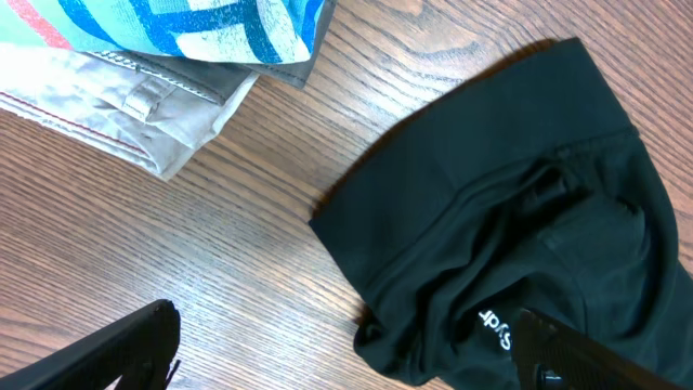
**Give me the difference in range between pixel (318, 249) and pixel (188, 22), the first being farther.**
0.116 meters

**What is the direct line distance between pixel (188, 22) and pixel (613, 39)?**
0.236 meters

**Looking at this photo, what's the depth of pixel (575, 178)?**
0.199 meters

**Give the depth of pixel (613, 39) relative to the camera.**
0.210 meters

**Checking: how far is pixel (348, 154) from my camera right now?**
0.211 meters

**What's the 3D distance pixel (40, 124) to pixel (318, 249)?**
0.169 meters

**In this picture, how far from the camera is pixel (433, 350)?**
0.208 meters

